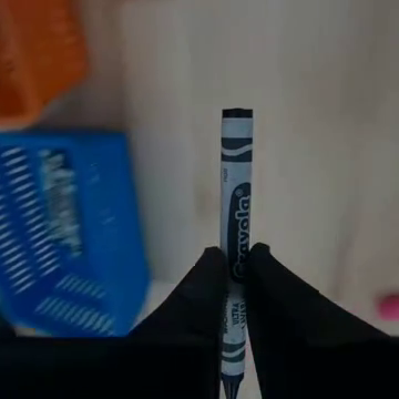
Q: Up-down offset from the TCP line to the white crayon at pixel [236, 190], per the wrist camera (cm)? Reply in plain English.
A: In the eye-in-hand camera, the up/down gap between the gripper's aim and the white crayon at pixel [236, 190] is 2.5 cm up.
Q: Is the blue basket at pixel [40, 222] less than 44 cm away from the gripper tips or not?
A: yep
